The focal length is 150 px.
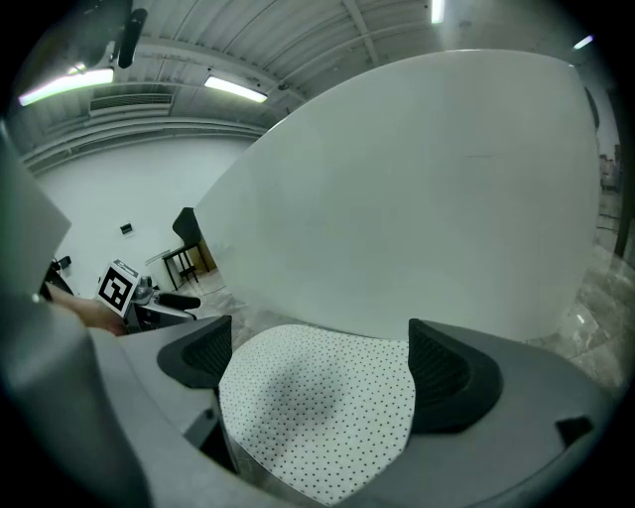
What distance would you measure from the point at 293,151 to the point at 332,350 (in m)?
0.50

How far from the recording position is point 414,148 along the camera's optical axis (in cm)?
17.0

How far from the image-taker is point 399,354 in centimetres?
30.1

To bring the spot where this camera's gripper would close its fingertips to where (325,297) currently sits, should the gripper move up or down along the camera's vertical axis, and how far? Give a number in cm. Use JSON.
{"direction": "down", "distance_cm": 7.7}

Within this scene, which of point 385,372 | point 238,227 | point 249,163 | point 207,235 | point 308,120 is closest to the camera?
point 308,120

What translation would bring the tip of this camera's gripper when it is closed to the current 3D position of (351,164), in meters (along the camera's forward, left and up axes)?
(0.119, -0.060, 0.193)

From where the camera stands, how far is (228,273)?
0.71m

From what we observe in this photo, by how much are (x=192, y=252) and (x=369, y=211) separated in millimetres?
2513

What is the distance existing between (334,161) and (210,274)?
6.357ft

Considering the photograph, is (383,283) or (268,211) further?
(268,211)

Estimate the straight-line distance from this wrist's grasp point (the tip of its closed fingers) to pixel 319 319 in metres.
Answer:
0.39

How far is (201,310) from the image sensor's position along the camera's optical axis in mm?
779

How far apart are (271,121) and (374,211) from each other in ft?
14.73

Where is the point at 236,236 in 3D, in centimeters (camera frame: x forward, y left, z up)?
(50.1, 30.0, 4.4)

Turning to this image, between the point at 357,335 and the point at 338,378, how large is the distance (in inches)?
5.36

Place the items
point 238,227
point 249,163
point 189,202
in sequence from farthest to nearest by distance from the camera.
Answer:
point 189,202 → point 238,227 → point 249,163

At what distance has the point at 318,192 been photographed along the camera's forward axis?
0.910 ft

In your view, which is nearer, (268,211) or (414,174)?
(414,174)

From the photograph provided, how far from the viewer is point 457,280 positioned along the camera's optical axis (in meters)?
0.21

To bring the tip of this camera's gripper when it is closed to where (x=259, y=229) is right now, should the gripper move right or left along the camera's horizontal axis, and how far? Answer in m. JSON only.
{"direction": "left", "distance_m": 0.167}

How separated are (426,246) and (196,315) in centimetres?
114.0

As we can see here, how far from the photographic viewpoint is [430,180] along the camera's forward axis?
0.18 m

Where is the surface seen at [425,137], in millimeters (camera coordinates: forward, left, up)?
(156, -148, 157)

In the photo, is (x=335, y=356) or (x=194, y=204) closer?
(x=335, y=356)

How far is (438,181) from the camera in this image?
17.3 cm

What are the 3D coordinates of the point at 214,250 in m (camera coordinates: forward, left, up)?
(0.689, 0.545, -0.008)

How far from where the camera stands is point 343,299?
36.2cm
